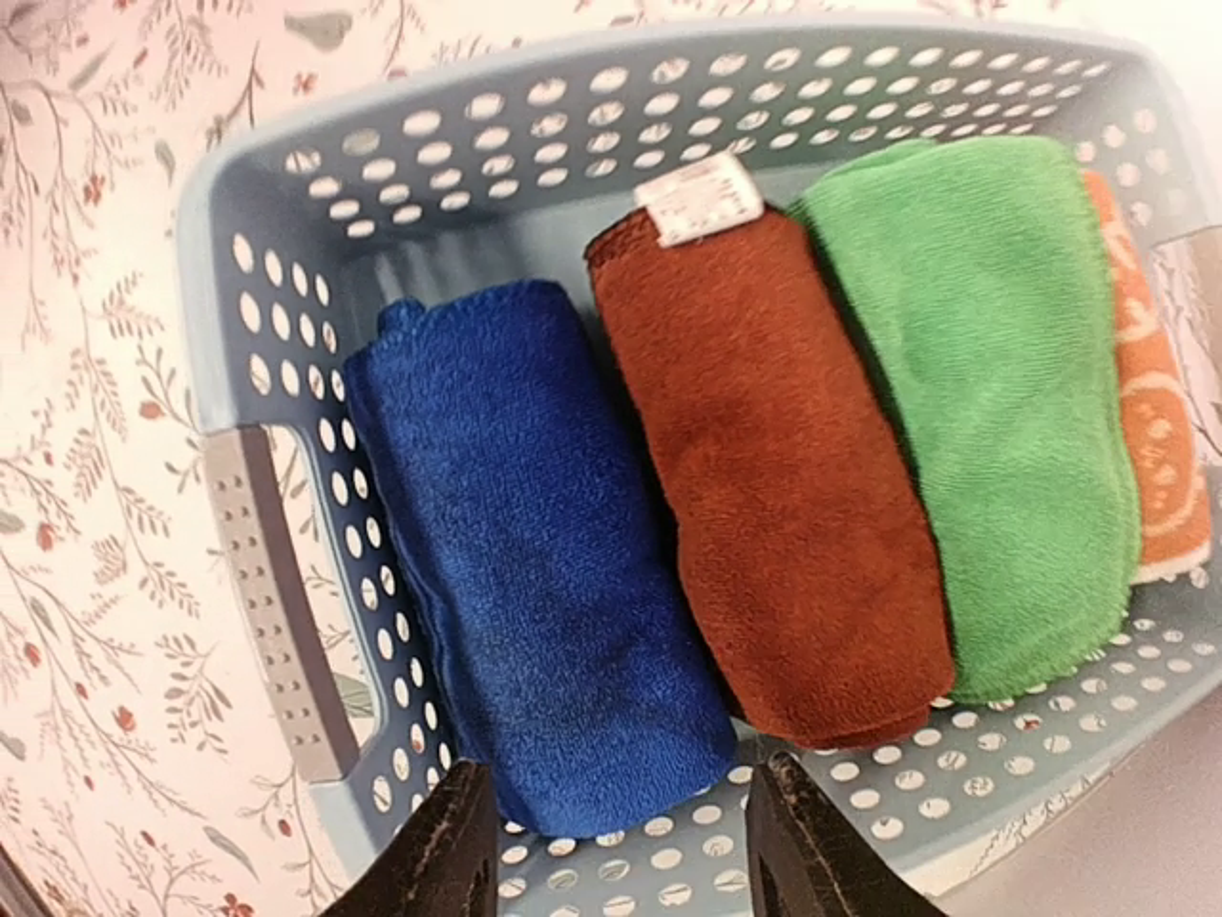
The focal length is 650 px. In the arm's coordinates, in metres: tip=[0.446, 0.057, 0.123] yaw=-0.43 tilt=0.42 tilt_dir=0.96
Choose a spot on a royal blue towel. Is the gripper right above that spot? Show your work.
Royal blue towel: at (569, 663)
Going straight down, the gripper lands at: (602, 662)
Gap right in the picture ~ -0.008 m
Gap up in the picture ~ 0.000 m
Picture right, in the arm's axes = (cos(yaw), sin(yaw)) = (cos(-0.43), sin(-0.43)) = (0.909, -0.417)
Picture up, in the arm's axes = (-sin(yaw), cos(yaw)) = (0.417, 0.909)
Move = gap right * picture right + gap up * picture up = -0.008 * (0.909, -0.417) + 0.000 * (0.417, 0.909) = (-0.007, 0.003) m
Goal = tip + move = (0.446, 0.057) + (-0.007, 0.003) = (0.439, 0.060) m
Distance to move = sqrt((-0.007)**2 + 0.003**2) = 0.008 m
Lined up (within 0.02 m)? 0.008 < 0.02, so yes
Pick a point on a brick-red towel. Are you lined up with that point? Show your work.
Brick-red towel: at (808, 554)
Going straight down, the gripper lands at: (602, 662)
Gap right in the picture ~ 0.050 m
Gap up in the picture ~ 0.025 m
Picture right, in the arm's axes = (cos(yaw), sin(yaw)) = (cos(-0.43), sin(-0.43)) = (0.909, -0.417)
Picture up, in the arm's axes = (-sin(yaw), cos(yaw)) = (0.417, 0.909)
Move = gap right * picture right + gap up * picture up = 0.050 * (0.909, -0.417) + 0.025 * (0.417, 0.909) = (0.056, 0.002) m
Goal = tip + move = (0.446, 0.057) + (0.056, 0.002) = (0.502, 0.059) m
Distance to move = sqrt(0.056**2 + 0.002**2) = 0.056 m
Lined up (within 0.02 m)? 0.056 >= 0.02, so no
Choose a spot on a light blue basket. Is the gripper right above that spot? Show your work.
Light blue basket: at (447, 182)
Going straight down, the gripper lands at: (602, 662)
Gap right in the picture ~ -0.038 m
Gap up in the picture ~ 0.126 m
Picture right, in the arm's axes = (cos(yaw), sin(yaw)) = (cos(-0.43), sin(-0.43)) = (0.909, -0.417)
Picture up, in the arm's axes = (-sin(yaw), cos(yaw)) = (0.417, 0.909)
Move = gap right * picture right + gap up * picture up = -0.038 * (0.909, -0.417) + 0.126 * (0.417, 0.909) = (0.018, 0.130) m
Goal = tip + move = (0.446, 0.057) + (0.018, 0.130) = (0.464, 0.187) m
Distance to move = sqrt(0.018**2 + 0.130**2) = 0.131 m
Lined up (within 0.02 m)? 0.131 >= 0.02, so no
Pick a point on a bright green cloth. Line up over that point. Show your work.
Bright green cloth: at (965, 249)
Going straight down, the gripper lands at: (602, 662)
Gap right in the picture ~ 0.086 m
Gap up in the picture ~ 0.097 m
Picture right, in the arm's axes = (cos(yaw), sin(yaw)) = (cos(-0.43), sin(-0.43)) = (0.909, -0.417)
Picture up, in the arm's axes = (-sin(yaw), cos(yaw)) = (0.417, 0.909)
Move = gap right * picture right + gap up * picture up = 0.086 * (0.909, -0.417) + 0.097 * (0.417, 0.909) = (0.119, 0.052) m
Goal = tip + move = (0.446, 0.057) + (0.119, 0.052) = (0.565, 0.109) m
Distance to move = sqrt(0.119**2 + 0.052**2) = 0.130 m
Lined up to begin with (within 0.02 m)? 0.130 >= 0.02, so no
